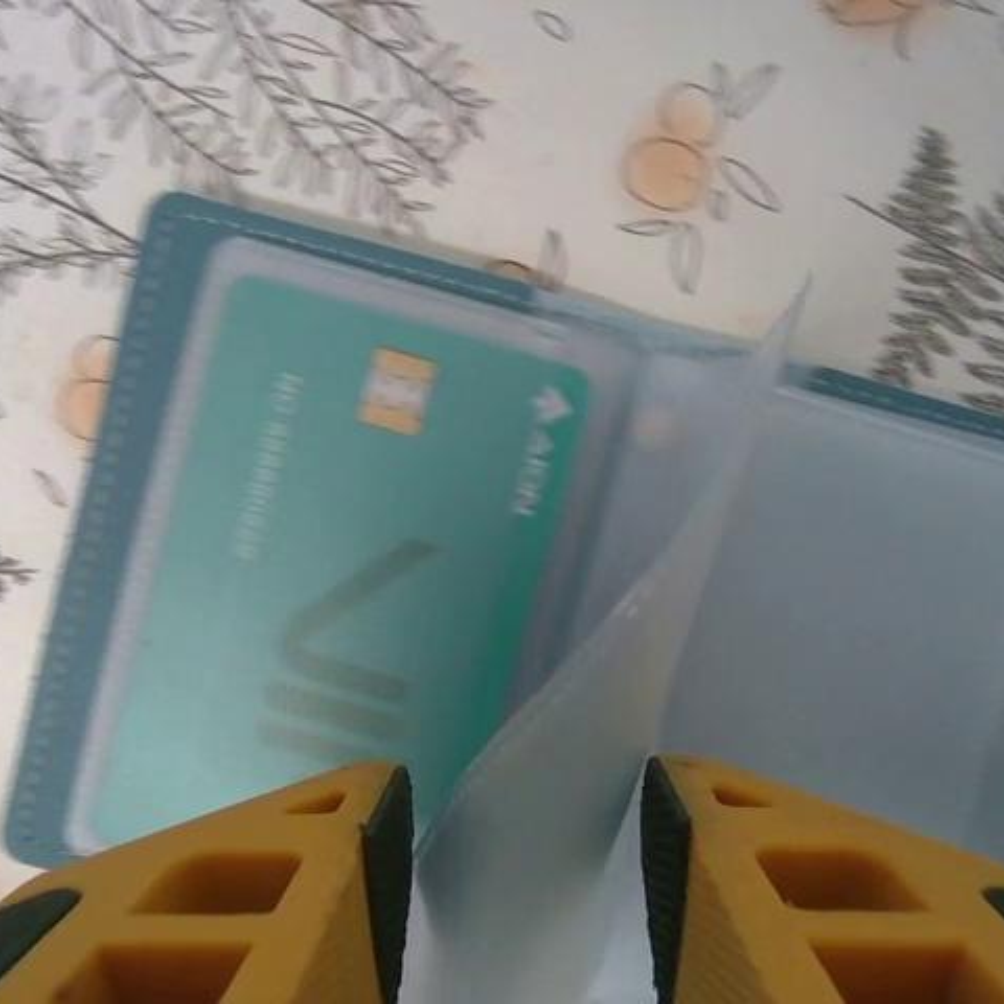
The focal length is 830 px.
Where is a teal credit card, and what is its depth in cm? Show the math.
Position in the image: (350, 521)
Edge pixels: (137, 551), (520, 656)
Span in the image = √((520 − 137)² + (656 − 551)²) = 397 px
Physical span ≈ 5.9 cm
Distance from the camera = focal length × physical span ÷ span in the image = 830 × 5.9 ÷ 397 = 12.3 cm
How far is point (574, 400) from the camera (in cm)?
12.2
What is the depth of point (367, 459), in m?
0.120
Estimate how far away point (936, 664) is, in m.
0.123
